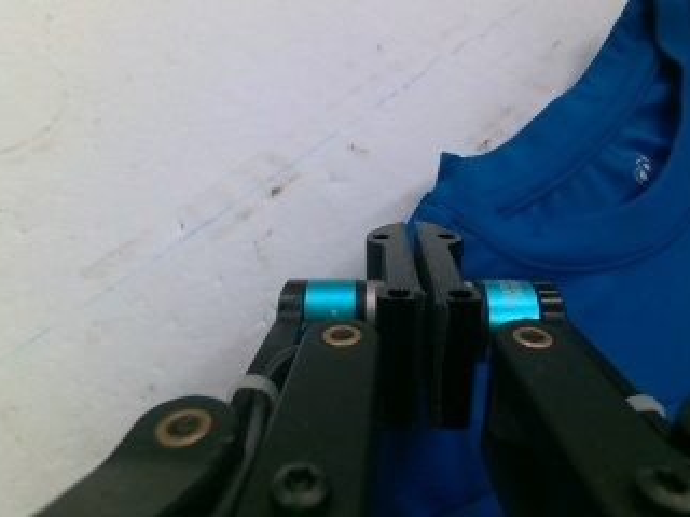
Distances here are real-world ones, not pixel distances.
[INFO] measured distance the point at (566, 194) to the point at (212, 302): 115 mm.
[INFO] the point at (337, 263) camera distance: 137 mm.
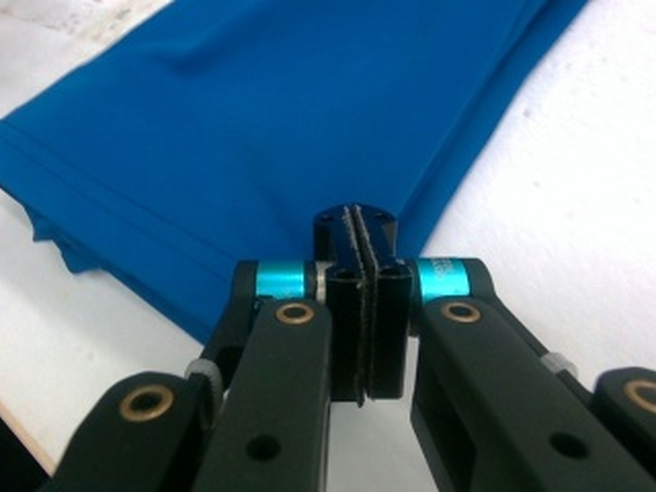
[INFO] measured distance the point at (538, 187) to the point at (544, 257): 23 mm.
[INFO] the point at (46, 308) camera distance: 151 mm.
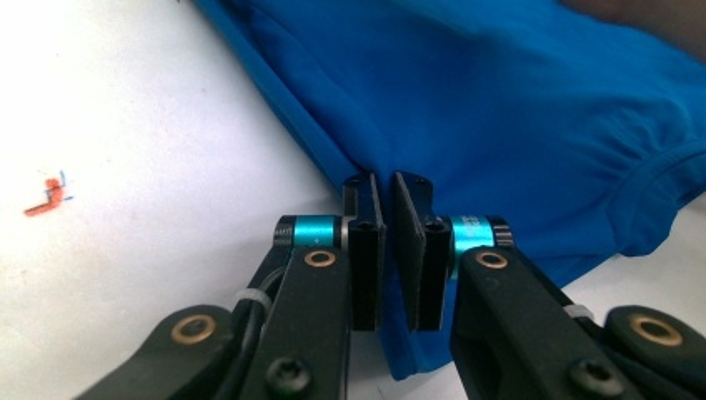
[INFO] measured distance the point at (77, 367) to the point at (144, 134): 66 mm.
[INFO] the point at (323, 180) camera distance: 110 mm.
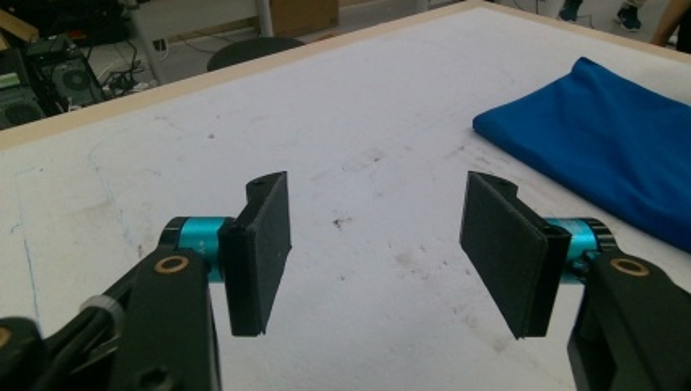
[INFO] measured distance the point at (245, 113) to the point at (302, 349): 243 mm.
[INFO] the point at (494, 162) camera distance: 291 mm.
